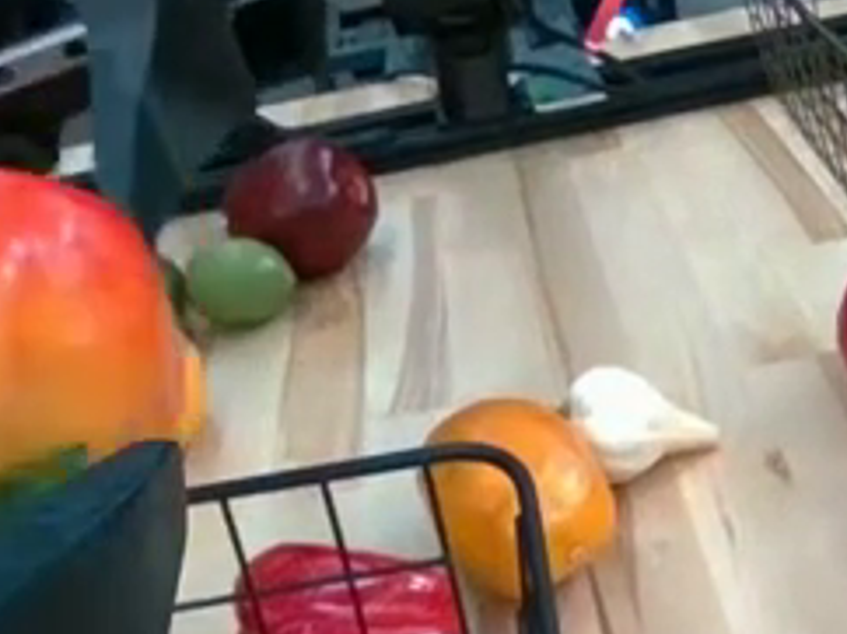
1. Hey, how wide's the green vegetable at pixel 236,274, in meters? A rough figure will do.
approximately 0.06 meters
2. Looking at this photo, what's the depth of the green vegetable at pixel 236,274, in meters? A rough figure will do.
approximately 0.61 meters
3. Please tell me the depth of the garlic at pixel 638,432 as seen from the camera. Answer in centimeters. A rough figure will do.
approximately 44 centimeters
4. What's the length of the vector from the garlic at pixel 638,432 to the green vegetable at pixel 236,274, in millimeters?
approximately 260 millimeters
